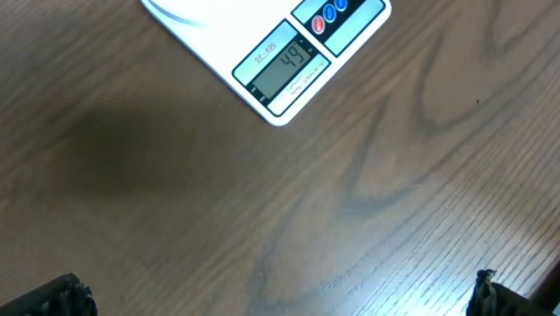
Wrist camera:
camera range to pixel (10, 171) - 13.5 inches
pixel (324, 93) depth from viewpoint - 14.0 inches
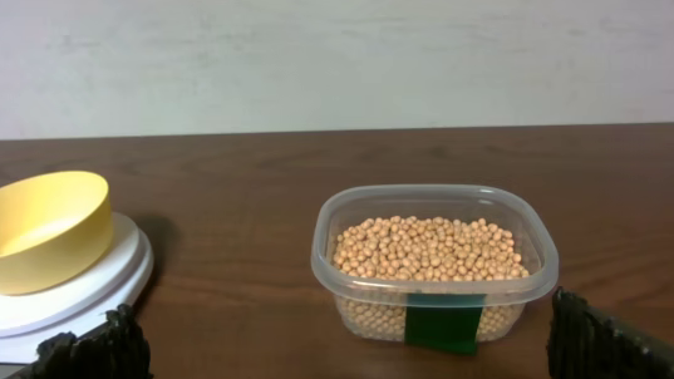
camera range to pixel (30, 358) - 10.6 inches
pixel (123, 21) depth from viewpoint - 21.9 inches
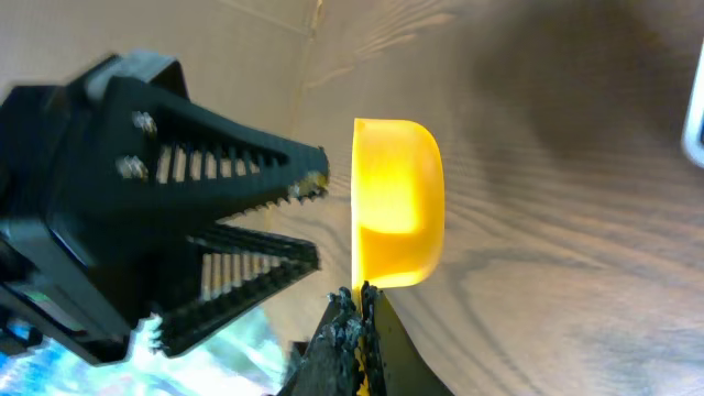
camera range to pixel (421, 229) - 4.3 inches
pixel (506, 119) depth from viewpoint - 9.5 inches
